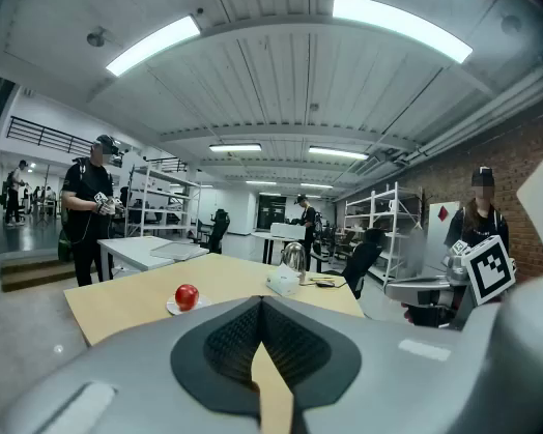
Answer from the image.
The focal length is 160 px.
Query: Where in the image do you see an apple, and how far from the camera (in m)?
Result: (188, 295), 0.40 m
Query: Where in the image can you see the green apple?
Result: I can't answer that: there isn't a green apple in the photo.
